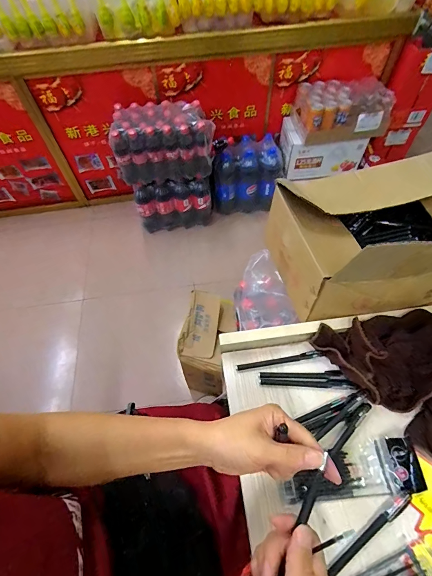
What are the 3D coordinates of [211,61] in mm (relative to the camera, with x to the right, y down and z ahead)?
(-17, -820, 1109)

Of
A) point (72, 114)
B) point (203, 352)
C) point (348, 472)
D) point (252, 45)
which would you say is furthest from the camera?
point (72, 114)

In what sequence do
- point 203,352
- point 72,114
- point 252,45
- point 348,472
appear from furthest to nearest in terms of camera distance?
point 72,114 > point 252,45 > point 203,352 > point 348,472

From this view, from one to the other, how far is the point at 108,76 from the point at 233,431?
1.257 metres

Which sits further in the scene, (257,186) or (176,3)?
(257,186)

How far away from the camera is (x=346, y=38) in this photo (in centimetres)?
111.1

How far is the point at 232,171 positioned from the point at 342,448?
3.923ft

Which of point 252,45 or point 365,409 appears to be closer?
point 365,409

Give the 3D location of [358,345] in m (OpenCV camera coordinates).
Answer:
(0.213, 0.086, 0.458)

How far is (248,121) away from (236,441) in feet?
4.416

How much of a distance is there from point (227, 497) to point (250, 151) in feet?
4.011

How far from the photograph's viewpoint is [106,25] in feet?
2.957

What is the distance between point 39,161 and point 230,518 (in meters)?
1.452

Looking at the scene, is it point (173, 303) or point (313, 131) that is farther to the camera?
point (173, 303)

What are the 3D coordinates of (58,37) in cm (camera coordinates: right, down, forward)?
(-49.4, -78.7, 96.0)

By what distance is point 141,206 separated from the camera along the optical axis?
1.342 metres

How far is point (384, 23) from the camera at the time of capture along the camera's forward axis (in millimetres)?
1082

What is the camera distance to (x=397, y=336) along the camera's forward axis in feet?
1.409

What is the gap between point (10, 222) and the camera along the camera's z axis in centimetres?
146.4

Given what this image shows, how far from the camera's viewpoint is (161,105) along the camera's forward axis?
1120 millimetres

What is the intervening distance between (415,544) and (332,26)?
1.430 m

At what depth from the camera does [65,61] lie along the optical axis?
0.992 m

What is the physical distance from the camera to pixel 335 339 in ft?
1.507
